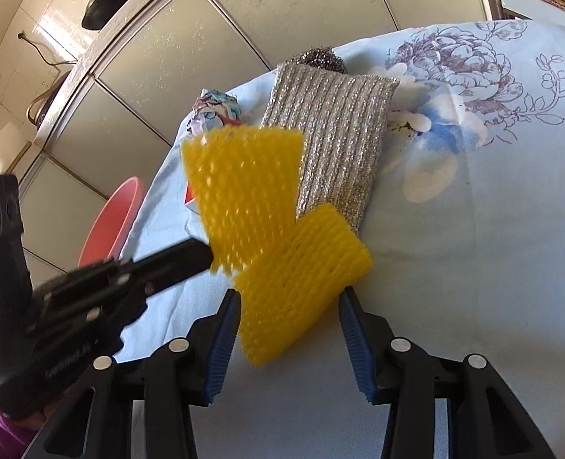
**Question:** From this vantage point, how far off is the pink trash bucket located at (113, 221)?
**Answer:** Approx. 472 mm.

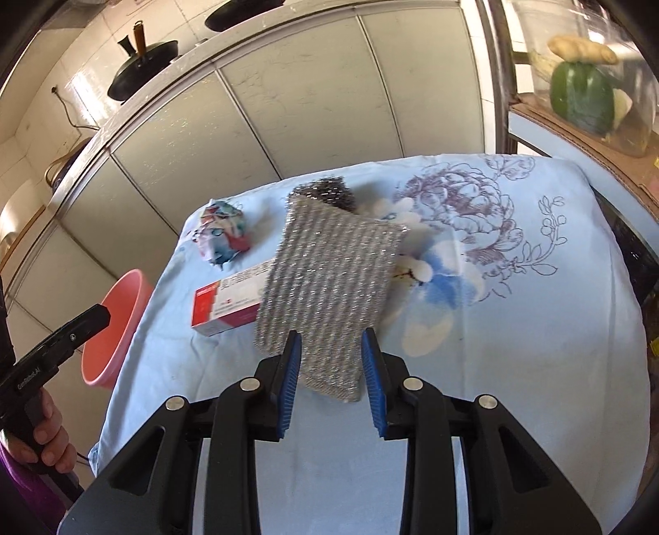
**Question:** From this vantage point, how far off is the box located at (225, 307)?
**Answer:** Approx. 192 mm.

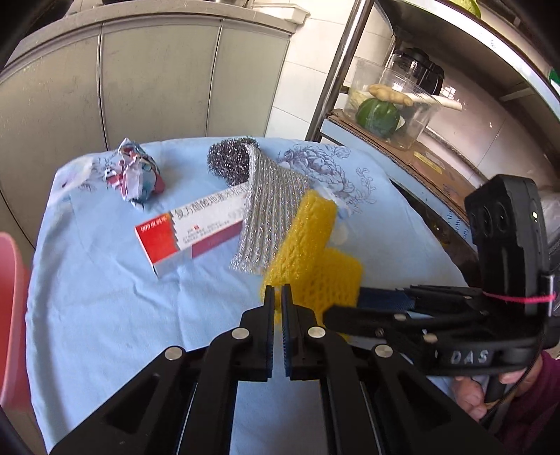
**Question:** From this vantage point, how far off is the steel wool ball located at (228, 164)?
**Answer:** Approx. 218 mm.

